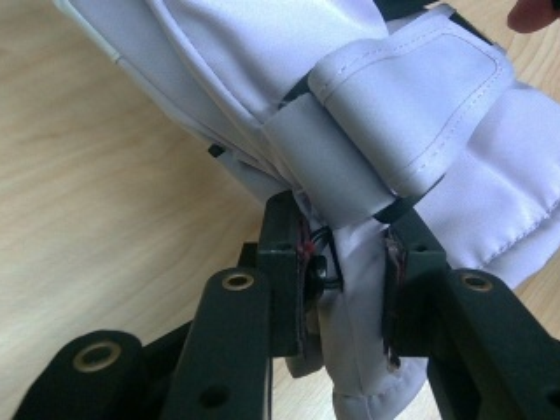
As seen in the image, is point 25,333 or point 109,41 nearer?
point 109,41

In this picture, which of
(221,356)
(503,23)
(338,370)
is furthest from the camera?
(503,23)

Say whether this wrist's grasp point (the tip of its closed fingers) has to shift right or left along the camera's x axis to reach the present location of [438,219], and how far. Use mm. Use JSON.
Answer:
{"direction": "right", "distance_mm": 33}

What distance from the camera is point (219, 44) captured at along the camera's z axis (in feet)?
0.261

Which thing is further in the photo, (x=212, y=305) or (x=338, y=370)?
(x=338, y=370)

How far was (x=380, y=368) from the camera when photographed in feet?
0.289

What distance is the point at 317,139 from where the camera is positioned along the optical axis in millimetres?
76

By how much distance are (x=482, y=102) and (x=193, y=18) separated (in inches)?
2.78

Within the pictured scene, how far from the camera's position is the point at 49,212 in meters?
0.184

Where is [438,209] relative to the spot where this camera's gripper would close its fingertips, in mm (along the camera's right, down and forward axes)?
(34, -7, 5)

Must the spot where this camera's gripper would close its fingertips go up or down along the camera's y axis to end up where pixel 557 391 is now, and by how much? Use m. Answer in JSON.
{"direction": "down", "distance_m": 0.017}

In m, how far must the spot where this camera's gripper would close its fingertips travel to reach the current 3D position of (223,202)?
0.102

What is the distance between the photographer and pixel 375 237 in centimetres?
8.6

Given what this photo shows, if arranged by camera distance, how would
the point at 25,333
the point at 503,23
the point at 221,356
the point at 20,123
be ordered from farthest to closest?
the point at 503,23, the point at 20,123, the point at 25,333, the point at 221,356

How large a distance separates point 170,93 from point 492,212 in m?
0.097

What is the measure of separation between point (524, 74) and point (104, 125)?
1.004 ft

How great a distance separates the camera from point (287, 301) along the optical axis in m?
0.078

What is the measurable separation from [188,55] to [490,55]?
0.258 feet

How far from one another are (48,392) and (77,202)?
156mm

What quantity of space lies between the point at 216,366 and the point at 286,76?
57mm

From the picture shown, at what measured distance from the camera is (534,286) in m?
0.214

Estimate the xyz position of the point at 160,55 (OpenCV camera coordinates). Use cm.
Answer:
(-2.7, -3.6, 8.8)

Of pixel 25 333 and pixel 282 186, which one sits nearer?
pixel 282 186

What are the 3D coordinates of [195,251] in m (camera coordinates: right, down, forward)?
(-0.041, 0.020, 0.188)

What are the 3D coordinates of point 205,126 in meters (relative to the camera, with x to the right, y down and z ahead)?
(-0.019, -0.021, 0.096)

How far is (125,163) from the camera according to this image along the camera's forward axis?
201mm

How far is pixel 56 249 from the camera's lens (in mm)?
177
